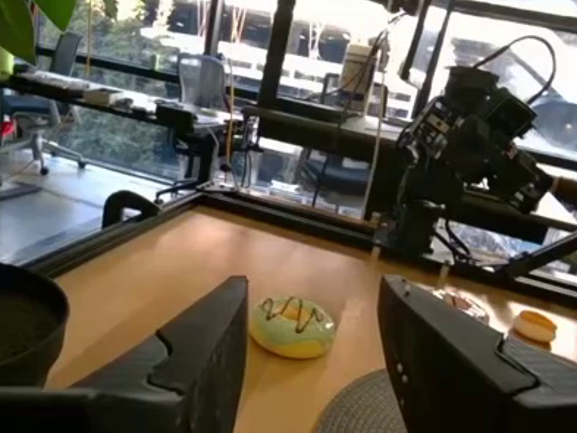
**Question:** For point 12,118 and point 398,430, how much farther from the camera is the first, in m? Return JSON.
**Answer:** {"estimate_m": 3.496}

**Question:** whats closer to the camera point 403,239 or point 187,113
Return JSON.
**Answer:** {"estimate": "point 403,239"}

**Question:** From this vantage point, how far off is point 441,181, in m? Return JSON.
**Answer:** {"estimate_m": 0.722}

